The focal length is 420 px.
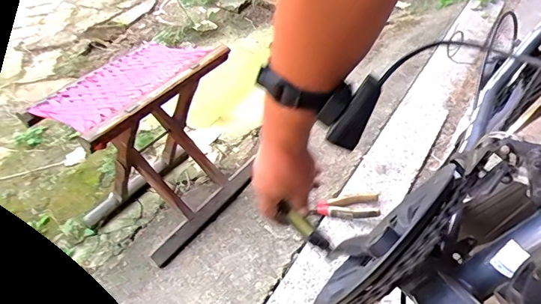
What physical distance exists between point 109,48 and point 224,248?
3.580 feet

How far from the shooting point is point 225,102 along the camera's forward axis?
1.42 m

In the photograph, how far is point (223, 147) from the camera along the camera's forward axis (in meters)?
1.07

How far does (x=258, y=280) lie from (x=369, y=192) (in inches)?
10.68

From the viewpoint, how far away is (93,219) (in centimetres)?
89.2

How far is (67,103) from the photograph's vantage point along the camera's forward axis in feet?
2.40

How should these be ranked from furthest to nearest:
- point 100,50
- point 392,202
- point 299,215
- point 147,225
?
point 100,50
point 147,225
point 392,202
point 299,215

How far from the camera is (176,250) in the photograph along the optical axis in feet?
2.54

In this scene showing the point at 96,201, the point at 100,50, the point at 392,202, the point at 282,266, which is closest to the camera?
the point at 282,266

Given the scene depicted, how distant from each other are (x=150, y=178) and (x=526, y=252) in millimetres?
647

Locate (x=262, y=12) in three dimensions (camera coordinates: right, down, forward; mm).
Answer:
(-31, -545, 1648)

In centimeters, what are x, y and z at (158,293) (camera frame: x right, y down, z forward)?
(-19.0, 24.0, 71.8)

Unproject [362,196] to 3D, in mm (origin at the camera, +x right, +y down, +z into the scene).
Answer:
(173, 84, 796)

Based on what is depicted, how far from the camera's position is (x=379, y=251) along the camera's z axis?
354 mm

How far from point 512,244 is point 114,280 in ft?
2.18

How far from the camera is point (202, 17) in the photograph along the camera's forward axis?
1624 mm

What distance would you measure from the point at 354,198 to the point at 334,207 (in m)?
0.05

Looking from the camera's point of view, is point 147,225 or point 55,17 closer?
point 147,225

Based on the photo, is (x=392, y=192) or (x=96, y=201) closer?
(x=392, y=192)

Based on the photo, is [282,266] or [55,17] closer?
[282,266]

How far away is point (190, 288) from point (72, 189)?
0.47 m

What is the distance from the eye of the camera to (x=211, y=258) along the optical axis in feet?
2.48

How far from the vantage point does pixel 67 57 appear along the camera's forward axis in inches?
58.70
